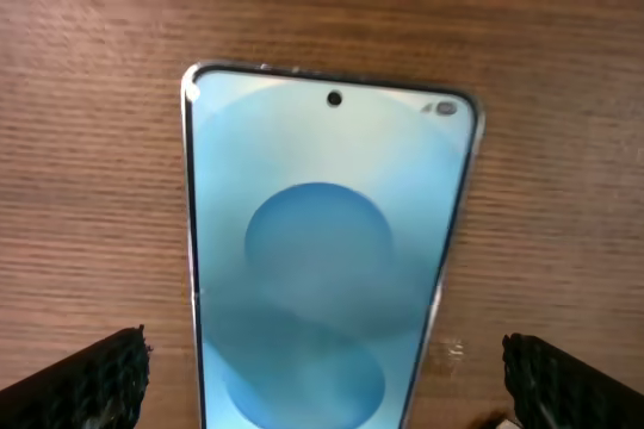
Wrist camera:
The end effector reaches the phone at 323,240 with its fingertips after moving 0.2 centimetres left, 1.9 centimetres up and 2.3 centimetres forward.
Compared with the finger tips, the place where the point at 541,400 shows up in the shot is lower.
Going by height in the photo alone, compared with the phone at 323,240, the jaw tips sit lower.
